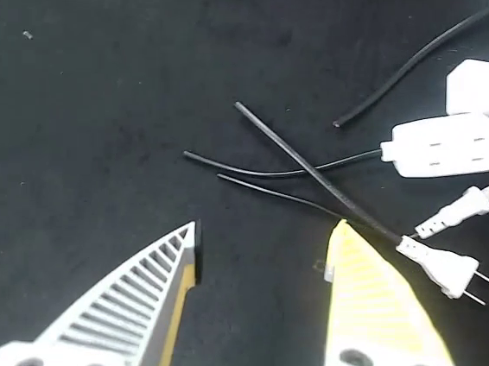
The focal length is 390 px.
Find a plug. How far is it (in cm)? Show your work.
Pixel: (450, 269)
Endpoints: (439, 286), (451, 252)
Apparent span = sqrt((451 - 439)**2 + (286 - 252)**2) = 36 px
True span ~ 2.0 cm
Distance = focal length * true span / apparent span = 390 * 2.0 / 36 = 21.7 cm
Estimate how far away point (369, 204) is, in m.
0.239
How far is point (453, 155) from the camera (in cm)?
21.6
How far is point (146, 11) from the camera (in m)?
0.294
